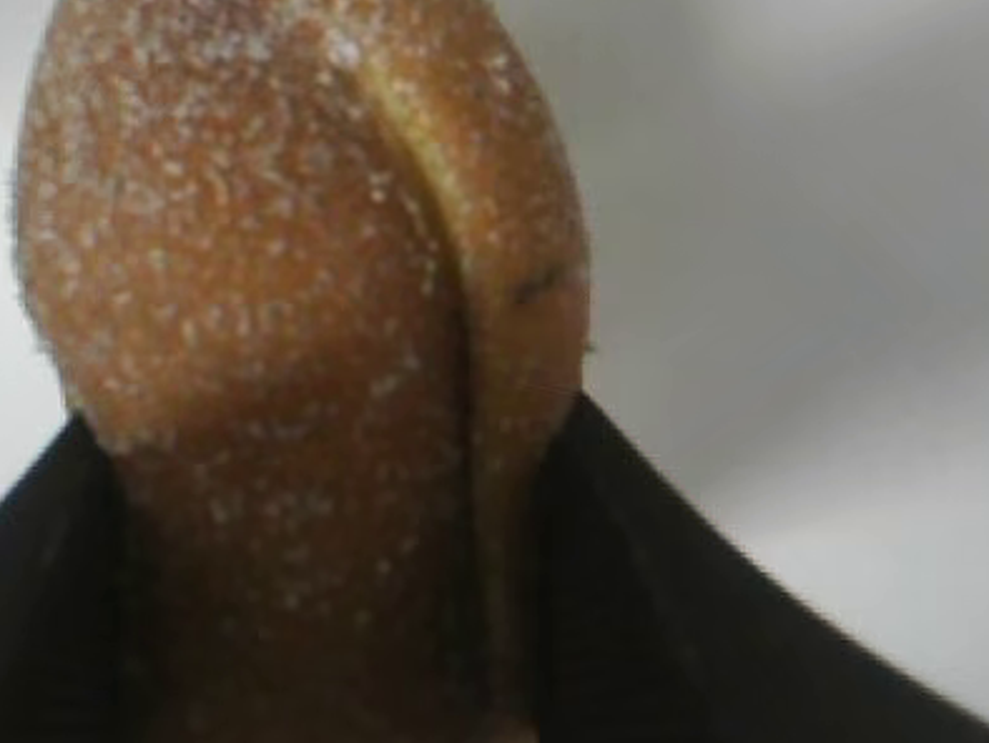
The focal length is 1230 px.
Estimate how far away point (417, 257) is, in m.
0.101
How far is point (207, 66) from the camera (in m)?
0.104
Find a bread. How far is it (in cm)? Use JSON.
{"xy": [302, 227], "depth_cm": 9.8}
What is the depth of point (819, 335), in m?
0.202
